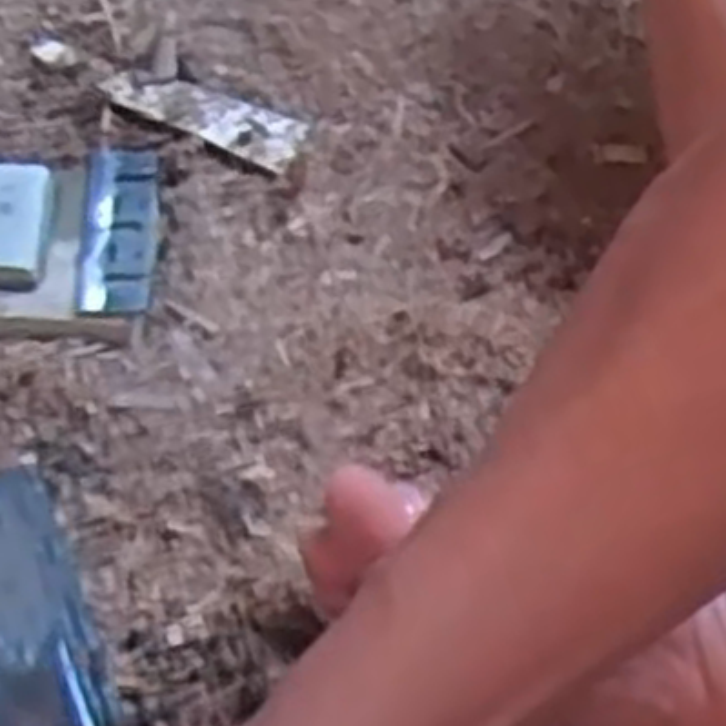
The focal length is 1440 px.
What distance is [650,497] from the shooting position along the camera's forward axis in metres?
0.34

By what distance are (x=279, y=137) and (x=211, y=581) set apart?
0.692ft

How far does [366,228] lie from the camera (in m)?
0.63

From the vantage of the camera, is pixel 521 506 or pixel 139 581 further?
pixel 139 581

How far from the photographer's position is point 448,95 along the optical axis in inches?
26.28

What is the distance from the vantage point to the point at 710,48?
539 millimetres

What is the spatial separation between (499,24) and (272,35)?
0.367 feet

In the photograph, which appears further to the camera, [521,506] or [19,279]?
[19,279]

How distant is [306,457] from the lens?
0.57 m

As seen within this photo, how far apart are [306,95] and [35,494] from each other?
0.828ft

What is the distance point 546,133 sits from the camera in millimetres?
656

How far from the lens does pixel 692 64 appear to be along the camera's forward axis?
21.36 inches

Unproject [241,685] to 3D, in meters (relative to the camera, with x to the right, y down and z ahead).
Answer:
(-0.042, 0.109, 0.502)

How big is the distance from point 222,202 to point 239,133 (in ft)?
0.12

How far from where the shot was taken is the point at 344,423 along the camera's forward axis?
57.3cm

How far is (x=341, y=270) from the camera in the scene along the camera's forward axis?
61.3 cm

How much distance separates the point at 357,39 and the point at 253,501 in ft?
0.84

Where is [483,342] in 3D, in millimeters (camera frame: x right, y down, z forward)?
(49, -9, 587)

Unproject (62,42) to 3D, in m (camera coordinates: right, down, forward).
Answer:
(-0.146, -0.156, 0.686)

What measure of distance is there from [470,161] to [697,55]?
13.5cm
